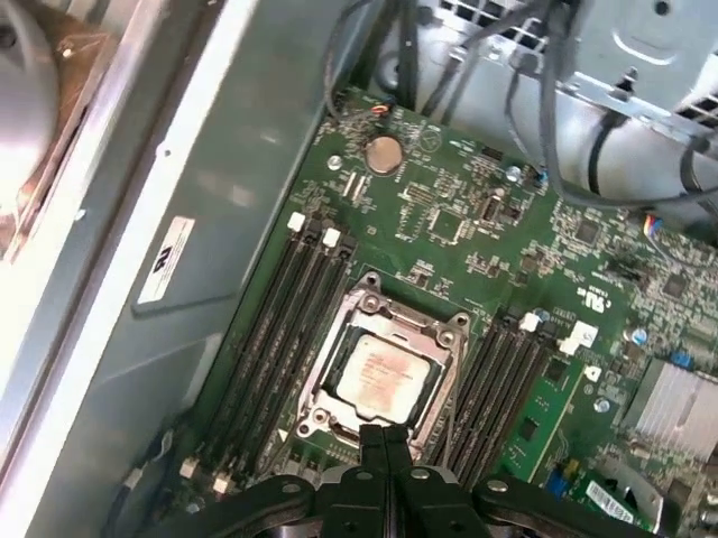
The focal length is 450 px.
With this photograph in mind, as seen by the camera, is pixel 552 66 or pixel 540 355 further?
pixel 540 355

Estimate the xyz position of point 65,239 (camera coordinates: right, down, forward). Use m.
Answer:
(-0.069, -0.008, 0.104)

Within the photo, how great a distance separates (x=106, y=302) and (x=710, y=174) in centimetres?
32.0

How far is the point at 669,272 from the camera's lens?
0.817 feet

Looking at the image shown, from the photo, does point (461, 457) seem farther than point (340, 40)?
Yes

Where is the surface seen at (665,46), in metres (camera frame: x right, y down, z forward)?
(0.117, -0.086, 0.167)

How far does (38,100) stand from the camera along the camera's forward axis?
0.259 m

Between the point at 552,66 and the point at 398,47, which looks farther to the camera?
the point at 398,47

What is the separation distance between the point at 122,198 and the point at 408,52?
20.8cm

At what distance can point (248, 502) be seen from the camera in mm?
99

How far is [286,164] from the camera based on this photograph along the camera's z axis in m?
0.232

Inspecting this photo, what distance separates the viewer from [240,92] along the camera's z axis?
5.72 inches

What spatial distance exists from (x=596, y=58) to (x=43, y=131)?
29.7 centimetres

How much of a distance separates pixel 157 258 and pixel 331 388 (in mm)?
140

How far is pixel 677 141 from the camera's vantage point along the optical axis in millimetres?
263

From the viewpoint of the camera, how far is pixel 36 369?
0.343 ft

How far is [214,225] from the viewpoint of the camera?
174 mm

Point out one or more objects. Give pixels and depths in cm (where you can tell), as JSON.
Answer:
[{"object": "cpu cover", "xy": [440, 336], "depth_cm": 24.5}, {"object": "case walls", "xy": [169, 224]}]
